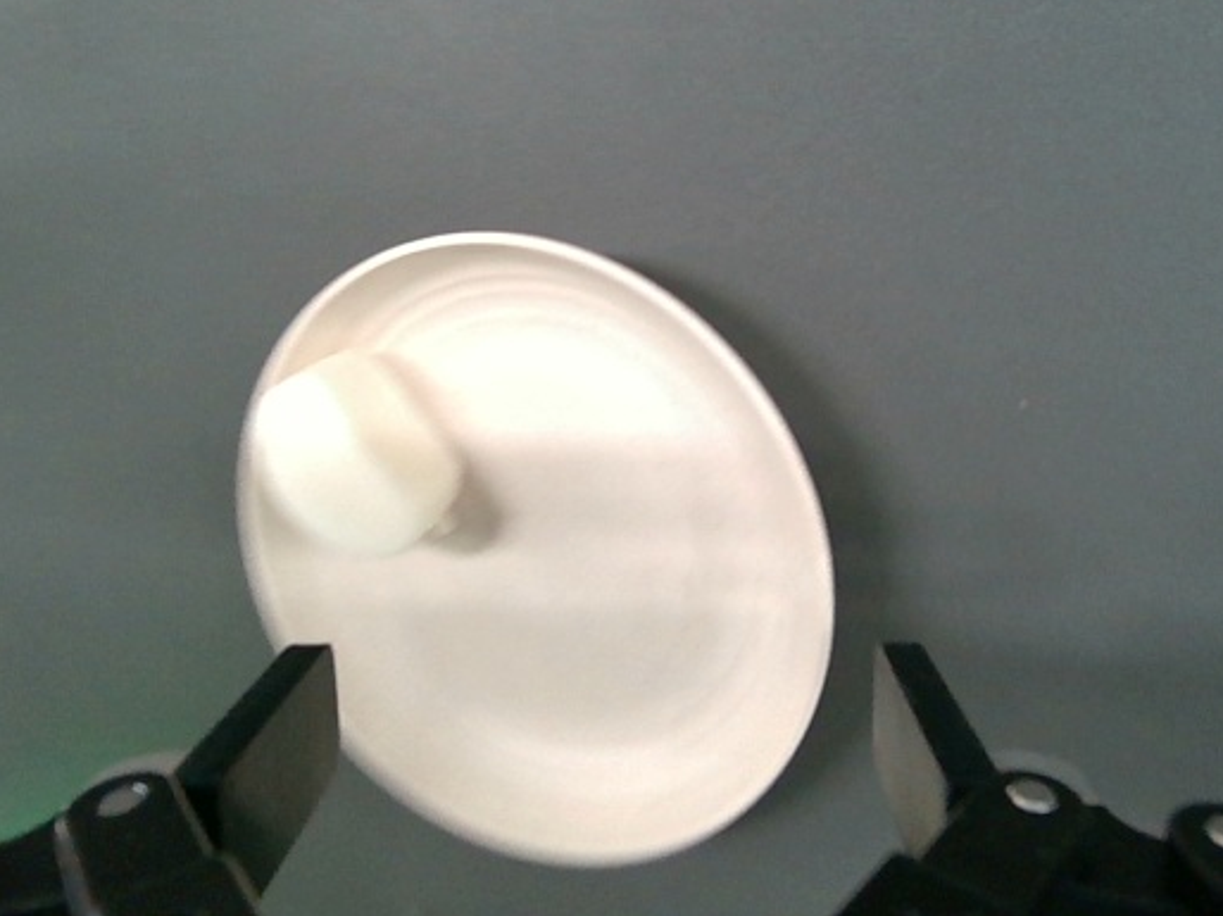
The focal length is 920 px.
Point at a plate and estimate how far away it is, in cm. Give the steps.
Position in the image: (581, 674)
Edge pixels: (355, 270), (724, 824)
Size in the image = √((724 − 355)² + (824 − 270)²) = 666 px
Real size ≈ 19.3 cm
Depth = focal length × real size ÷ size in the image = 920 × 19.3 ÷ 666 = 26.7 cm
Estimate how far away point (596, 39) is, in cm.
26.4
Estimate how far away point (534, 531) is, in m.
0.290
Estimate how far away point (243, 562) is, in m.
0.344
